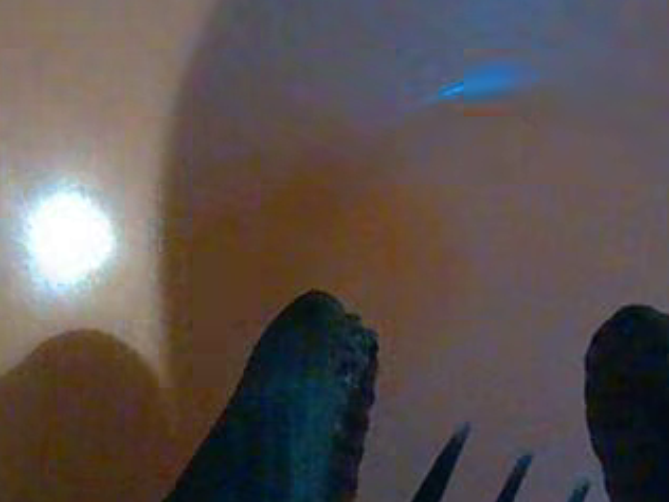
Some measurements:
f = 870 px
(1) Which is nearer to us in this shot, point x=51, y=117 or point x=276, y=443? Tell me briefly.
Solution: Should be point x=276, y=443.
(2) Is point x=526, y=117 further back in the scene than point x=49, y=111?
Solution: yes
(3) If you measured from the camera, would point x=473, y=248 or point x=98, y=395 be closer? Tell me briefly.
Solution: Point x=98, y=395 is closest.
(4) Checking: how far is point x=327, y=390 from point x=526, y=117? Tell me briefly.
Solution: roughly 9cm
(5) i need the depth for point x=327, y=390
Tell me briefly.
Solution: I'd say 8cm.
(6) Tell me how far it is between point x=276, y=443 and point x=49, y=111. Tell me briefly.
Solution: 7cm or so.
